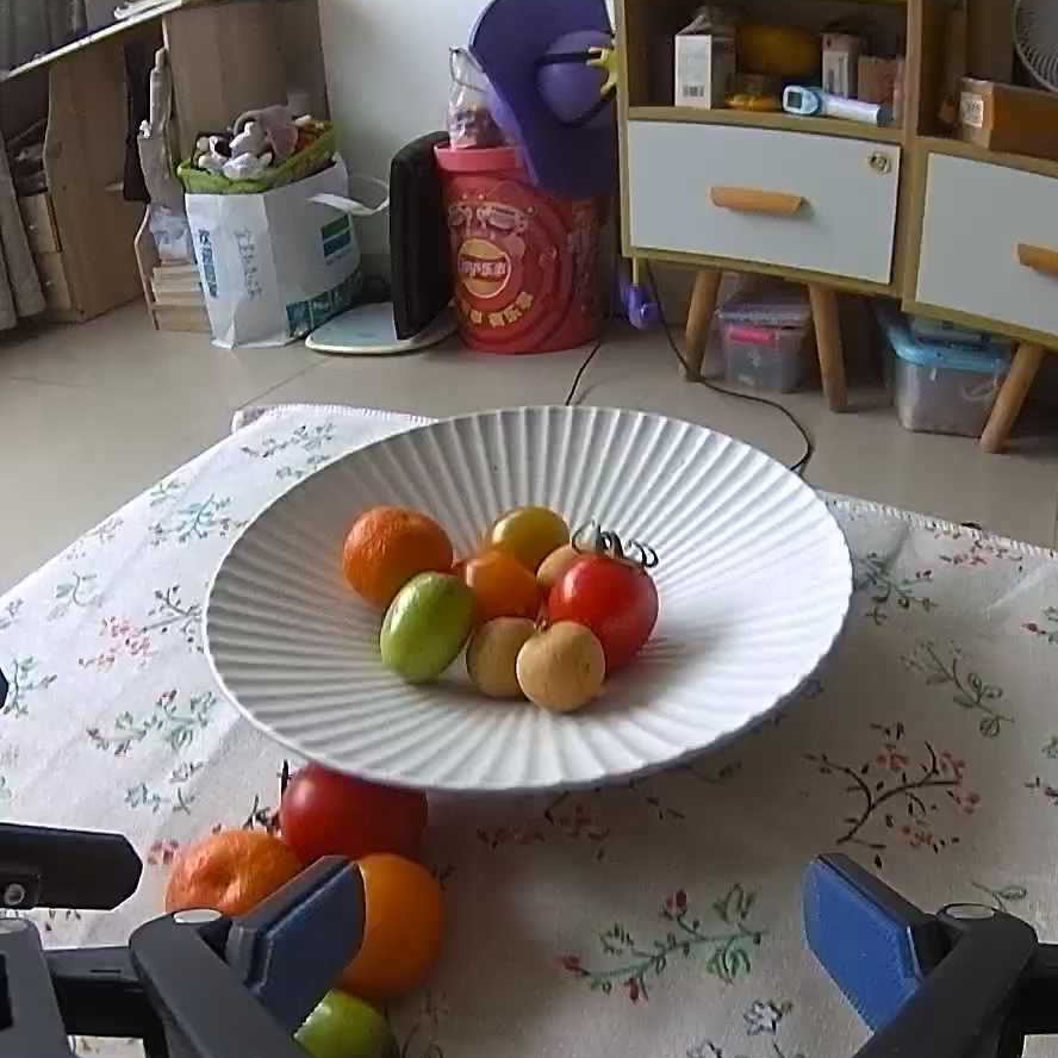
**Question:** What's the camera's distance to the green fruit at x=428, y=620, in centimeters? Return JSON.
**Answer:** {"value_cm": 26.1}

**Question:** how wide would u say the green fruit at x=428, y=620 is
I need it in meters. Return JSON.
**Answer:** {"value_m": 0.026}

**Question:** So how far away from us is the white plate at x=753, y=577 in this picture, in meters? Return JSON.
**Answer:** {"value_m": 0.285}

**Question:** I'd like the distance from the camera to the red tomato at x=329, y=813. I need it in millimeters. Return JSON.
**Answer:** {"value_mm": 218}

